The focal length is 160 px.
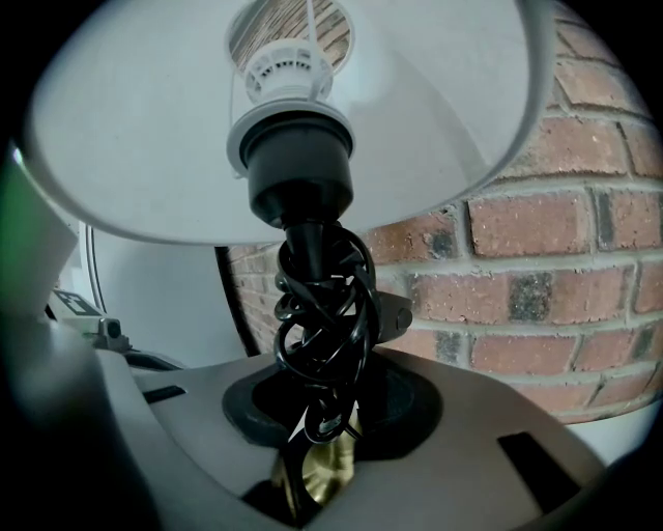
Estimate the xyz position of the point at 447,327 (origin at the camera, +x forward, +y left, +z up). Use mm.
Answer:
(127, -110, -60)

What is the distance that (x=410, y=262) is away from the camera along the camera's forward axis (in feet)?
0.464

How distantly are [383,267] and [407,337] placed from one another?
85mm

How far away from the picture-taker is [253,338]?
0.720m

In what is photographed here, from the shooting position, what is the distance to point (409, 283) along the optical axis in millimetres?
146

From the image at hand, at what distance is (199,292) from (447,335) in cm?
74.3

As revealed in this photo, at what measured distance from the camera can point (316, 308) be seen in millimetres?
70

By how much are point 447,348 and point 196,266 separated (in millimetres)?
756

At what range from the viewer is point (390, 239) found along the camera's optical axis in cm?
15.1

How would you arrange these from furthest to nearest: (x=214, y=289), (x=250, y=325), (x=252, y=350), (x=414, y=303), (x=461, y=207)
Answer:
(x=252, y=350), (x=250, y=325), (x=214, y=289), (x=414, y=303), (x=461, y=207)

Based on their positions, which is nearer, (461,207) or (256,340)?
(461,207)

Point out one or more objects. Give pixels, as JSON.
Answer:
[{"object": "brass stem", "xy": [323, 473]}, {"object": "black cord", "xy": [321, 311]}]

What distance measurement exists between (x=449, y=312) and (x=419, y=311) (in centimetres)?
3.0

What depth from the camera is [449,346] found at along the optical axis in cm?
12.7

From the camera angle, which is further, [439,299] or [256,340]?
[256,340]

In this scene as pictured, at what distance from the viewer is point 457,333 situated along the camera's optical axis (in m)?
0.120

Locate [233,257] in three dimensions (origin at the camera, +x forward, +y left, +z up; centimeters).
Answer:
(60.0, 42.6, 3.4)

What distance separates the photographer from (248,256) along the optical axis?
457 mm
